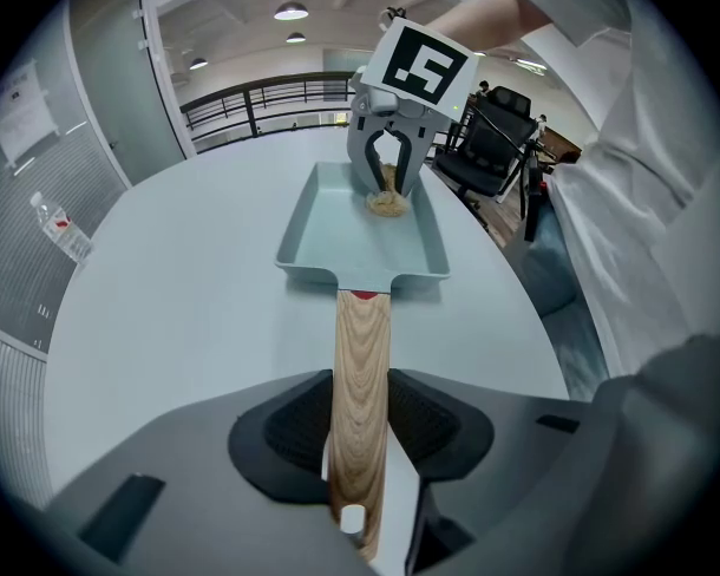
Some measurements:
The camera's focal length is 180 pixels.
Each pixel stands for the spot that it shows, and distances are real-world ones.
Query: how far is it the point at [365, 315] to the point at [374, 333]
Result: Just about 1.3 centimeters.
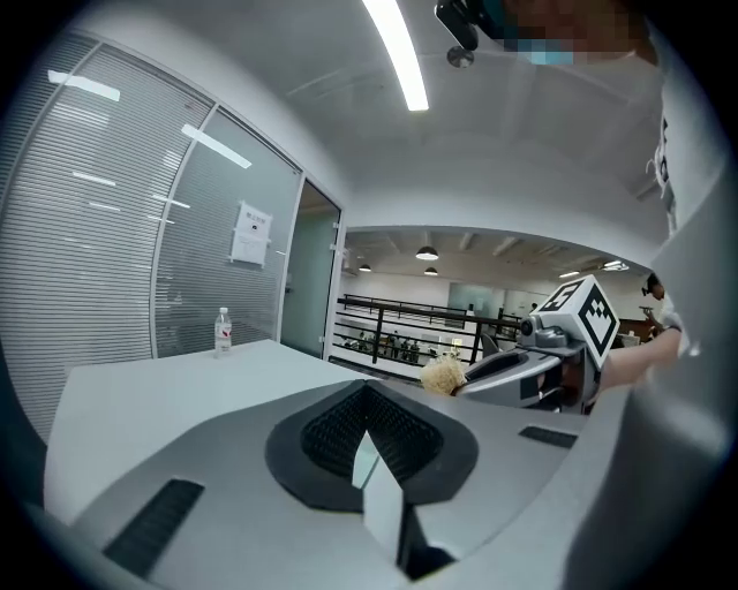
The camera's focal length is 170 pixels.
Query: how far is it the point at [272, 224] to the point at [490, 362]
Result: Just about 161.2 centimeters.
